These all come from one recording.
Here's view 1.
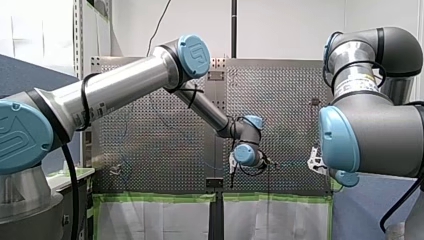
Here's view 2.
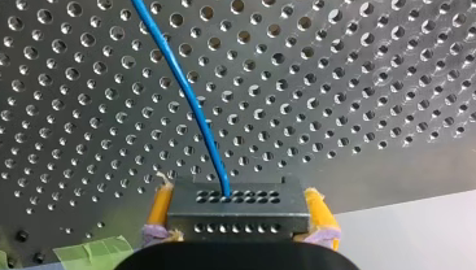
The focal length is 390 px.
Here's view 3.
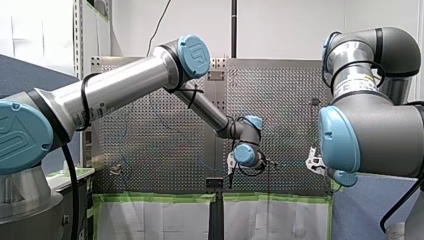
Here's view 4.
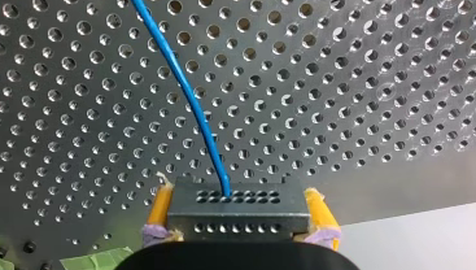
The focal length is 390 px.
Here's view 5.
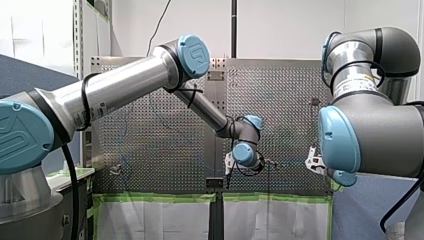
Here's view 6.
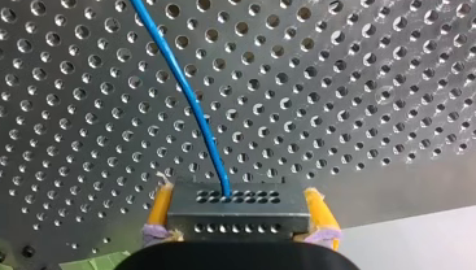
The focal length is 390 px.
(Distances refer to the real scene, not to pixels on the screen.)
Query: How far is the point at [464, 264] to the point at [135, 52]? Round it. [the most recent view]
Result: ~36cm
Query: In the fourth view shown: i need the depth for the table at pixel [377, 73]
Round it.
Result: ~27cm
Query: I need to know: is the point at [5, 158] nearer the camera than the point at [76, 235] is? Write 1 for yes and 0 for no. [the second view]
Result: 1
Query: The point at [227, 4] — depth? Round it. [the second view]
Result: ~24cm
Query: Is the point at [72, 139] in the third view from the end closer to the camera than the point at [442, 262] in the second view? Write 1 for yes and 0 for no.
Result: 1
